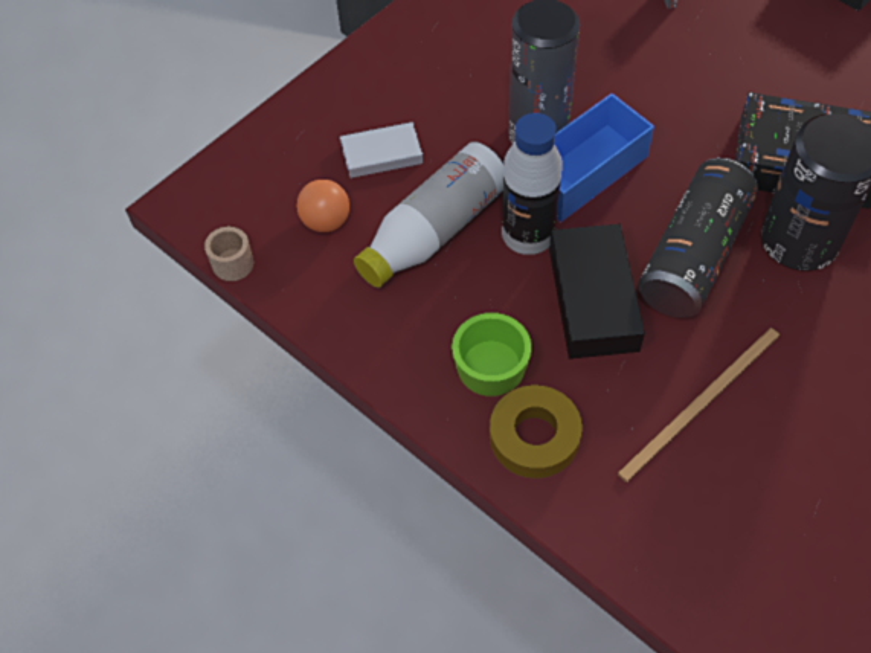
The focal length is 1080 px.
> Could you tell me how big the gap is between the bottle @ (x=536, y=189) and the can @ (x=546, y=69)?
0.06 meters
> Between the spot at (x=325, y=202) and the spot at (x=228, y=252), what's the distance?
0.09 meters
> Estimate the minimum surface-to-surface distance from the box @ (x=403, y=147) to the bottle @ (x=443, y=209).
0.03 meters
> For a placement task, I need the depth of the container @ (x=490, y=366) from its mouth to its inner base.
0.03 meters
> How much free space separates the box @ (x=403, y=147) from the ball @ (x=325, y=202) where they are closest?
0.03 meters
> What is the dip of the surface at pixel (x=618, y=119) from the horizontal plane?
90°
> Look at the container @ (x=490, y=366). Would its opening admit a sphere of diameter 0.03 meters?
yes
